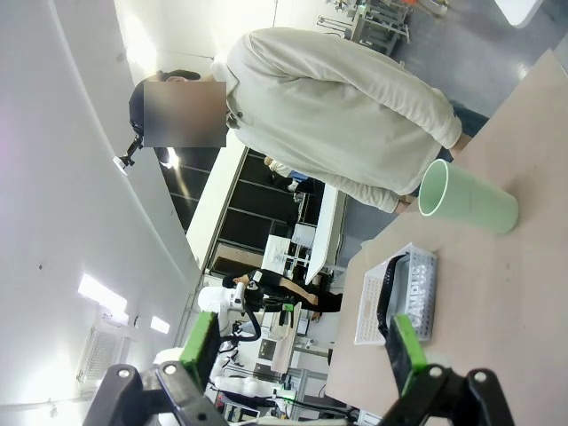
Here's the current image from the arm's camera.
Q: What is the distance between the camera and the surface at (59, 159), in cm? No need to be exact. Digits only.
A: 164
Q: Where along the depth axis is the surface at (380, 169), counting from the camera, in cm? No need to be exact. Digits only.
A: 82
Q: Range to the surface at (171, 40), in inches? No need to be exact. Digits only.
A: 147
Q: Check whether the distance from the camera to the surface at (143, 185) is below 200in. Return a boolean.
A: true
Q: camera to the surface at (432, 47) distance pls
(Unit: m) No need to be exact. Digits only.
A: 2.65
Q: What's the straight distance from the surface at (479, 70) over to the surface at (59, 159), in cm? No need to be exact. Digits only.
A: 282
